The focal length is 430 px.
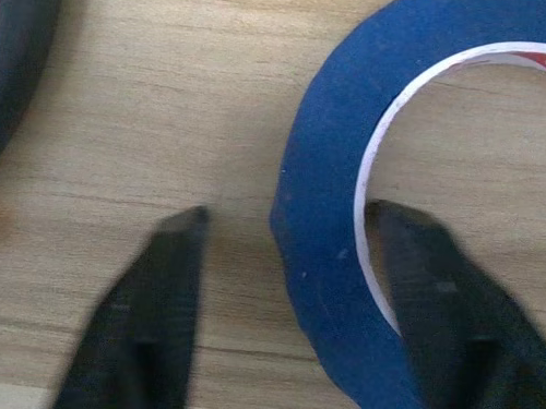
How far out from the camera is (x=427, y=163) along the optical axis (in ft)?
0.375

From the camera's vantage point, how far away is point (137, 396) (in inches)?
2.64

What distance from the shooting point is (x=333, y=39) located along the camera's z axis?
0.111 metres

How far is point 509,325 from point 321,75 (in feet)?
0.216

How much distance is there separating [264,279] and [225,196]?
0.024m

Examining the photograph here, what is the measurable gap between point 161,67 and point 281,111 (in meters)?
0.034

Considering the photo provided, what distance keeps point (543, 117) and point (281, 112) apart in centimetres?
6.9

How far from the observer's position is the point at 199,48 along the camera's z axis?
0.109 meters

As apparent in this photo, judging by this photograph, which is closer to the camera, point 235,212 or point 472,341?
point 472,341

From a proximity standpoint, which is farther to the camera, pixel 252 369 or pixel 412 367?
pixel 252 369

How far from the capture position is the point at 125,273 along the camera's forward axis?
0.076 meters

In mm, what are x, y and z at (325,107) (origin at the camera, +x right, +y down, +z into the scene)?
(12, -23, 100)

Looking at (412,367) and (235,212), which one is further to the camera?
(235,212)

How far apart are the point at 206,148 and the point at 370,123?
0.137ft

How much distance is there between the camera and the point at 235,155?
111 millimetres

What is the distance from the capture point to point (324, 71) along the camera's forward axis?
0.340ft

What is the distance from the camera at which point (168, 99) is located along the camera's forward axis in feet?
0.361

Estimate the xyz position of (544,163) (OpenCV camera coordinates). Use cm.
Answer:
(7.1, -1.1, 11.5)

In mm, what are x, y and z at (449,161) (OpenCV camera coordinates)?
(46, -11, 115)

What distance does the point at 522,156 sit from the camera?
115 mm

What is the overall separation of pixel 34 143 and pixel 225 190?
52 millimetres
